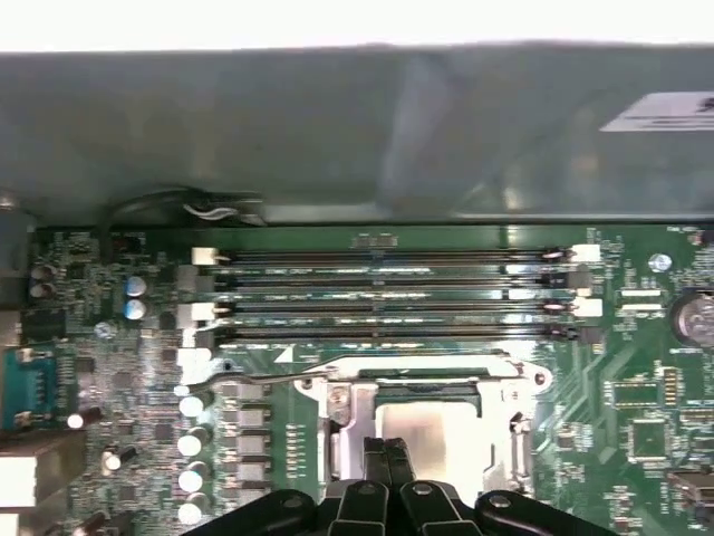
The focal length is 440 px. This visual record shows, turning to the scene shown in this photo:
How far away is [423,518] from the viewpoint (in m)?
0.097

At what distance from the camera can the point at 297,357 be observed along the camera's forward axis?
17.9cm

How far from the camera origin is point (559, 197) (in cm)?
14.5

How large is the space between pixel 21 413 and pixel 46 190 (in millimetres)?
96

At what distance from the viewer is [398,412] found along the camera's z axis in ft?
0.561

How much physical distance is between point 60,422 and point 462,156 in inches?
7.19

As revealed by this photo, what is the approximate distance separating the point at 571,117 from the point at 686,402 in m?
0.162

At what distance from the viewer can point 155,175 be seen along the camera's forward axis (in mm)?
124

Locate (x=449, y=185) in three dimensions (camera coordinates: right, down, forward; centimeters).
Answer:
(2.8, -2.6, 13.3)

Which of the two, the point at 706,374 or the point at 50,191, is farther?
the point at 706,374

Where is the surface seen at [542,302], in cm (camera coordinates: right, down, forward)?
(7.5, 1.2, 17.8)

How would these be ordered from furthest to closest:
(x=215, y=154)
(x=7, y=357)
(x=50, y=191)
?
(x=7, y=357)
(x=50, y=191)
(x=215, y=154)

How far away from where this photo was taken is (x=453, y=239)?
181 mm

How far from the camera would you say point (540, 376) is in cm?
17.9

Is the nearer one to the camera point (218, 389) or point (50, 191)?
point (50, 191)

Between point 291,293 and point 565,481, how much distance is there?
0.443 ft

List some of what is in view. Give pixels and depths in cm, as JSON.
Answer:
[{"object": "coin battery", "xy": [697, 318], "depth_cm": 17.5}, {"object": "green circuit board", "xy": [625, 370], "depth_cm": 18.0}]

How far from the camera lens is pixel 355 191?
0.476 ft
